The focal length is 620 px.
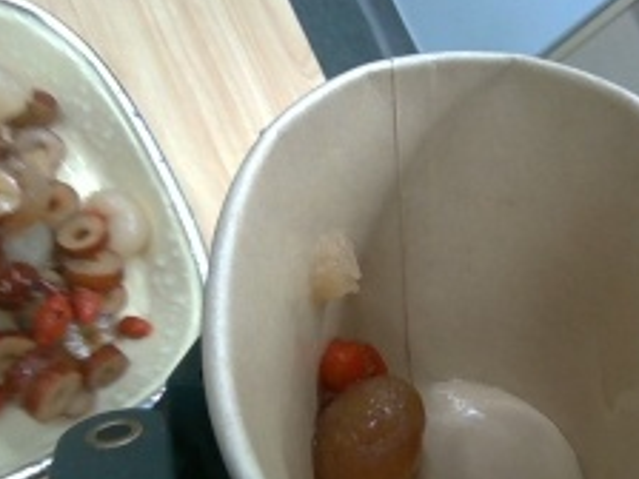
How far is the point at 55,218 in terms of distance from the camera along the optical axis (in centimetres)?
19.9

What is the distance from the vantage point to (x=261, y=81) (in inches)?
18.02

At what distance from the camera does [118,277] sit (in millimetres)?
198

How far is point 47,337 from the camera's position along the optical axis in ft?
0.585

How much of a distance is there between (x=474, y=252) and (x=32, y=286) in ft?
0.396

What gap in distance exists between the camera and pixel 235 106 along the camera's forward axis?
431mm

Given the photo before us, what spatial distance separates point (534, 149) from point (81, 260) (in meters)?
0.142

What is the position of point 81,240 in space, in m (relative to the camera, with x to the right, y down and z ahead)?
(-0.071, 0.001, 0.200)

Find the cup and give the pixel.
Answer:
(551, 220)

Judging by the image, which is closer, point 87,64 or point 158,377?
point 158,377

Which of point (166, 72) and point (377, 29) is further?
point (377, 29)

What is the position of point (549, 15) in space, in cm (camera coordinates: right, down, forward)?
(53.7, -52.3, 141.0)

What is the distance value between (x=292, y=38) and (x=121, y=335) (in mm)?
356

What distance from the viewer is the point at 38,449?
0.558 ft

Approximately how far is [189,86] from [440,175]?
1.084ft

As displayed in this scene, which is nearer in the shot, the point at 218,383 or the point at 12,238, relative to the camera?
the point at 218,383

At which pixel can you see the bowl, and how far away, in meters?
[152,220], 0.211 meters

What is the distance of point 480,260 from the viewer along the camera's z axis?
0.416 ft

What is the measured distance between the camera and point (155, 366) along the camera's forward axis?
19.1 cm
